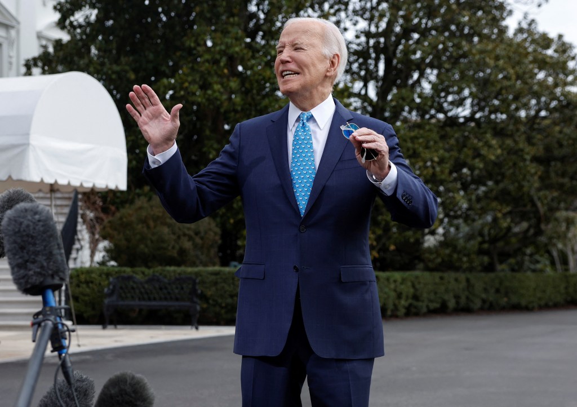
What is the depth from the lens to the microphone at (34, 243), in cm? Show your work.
Edges: (16, 204), (42, 292)
Real span parallel to the image plane ≈ 21.9 cm
Apparent span = sqrt((42 - 16)^2 + (292 - 204)^2) = 92 px
Focal length ≈ 820 px
Depth = focal length * real span / apparent span = 820 * 21.9 / 92 = 195.2 cm
